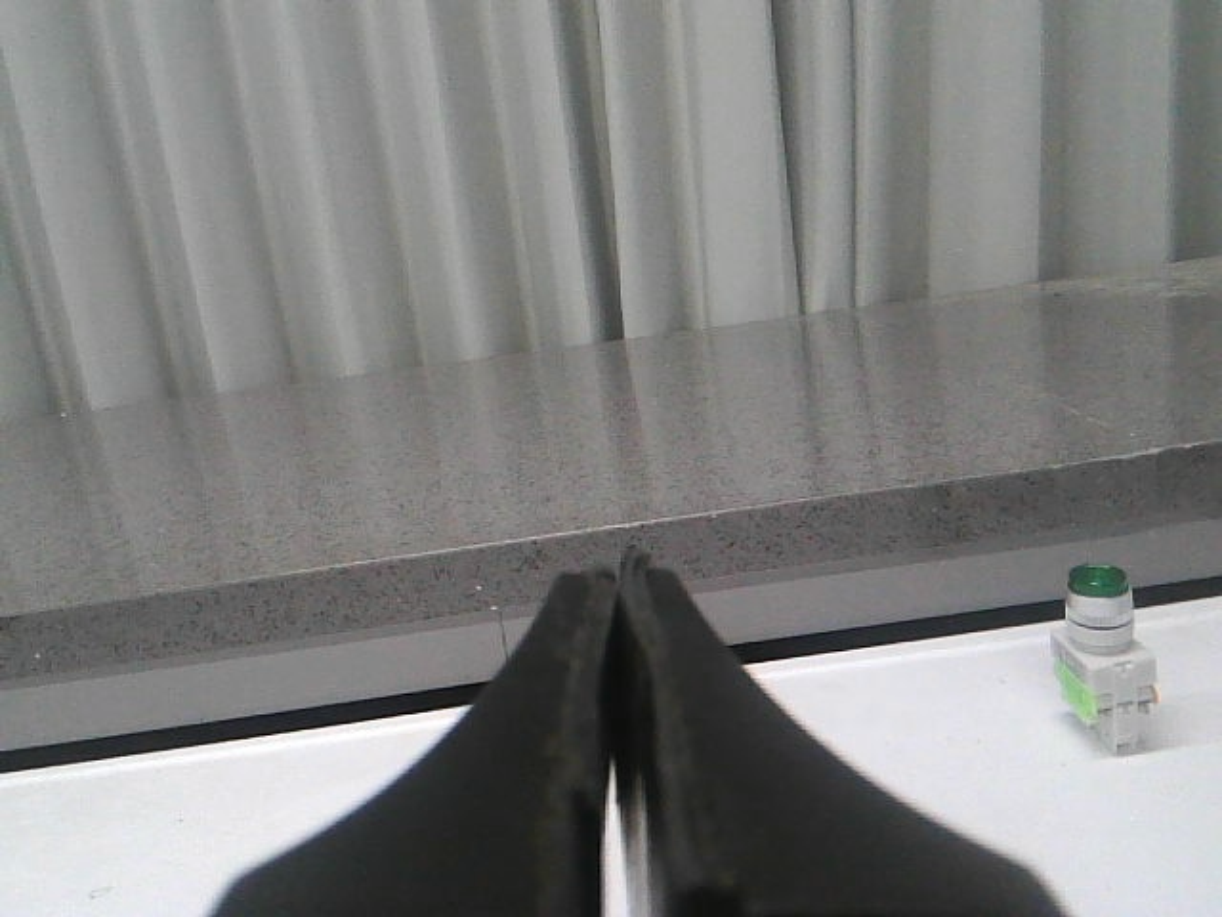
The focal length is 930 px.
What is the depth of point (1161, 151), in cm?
109.7
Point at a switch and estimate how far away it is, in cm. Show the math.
Pixel: (1104, 658)
Edge pixels: (1071, 567), (1134, 752)
Size in the image = sqrt((1134 - 1071)^2 + (752 - 567)^2) = 195 px
Actual size ≈ 8.8 cm
Depth = focal length * actual size / size in the image = 930 * 8.8 / 195 = 42.0 cm
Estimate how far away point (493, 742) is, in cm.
8.0
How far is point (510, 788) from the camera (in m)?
0.072
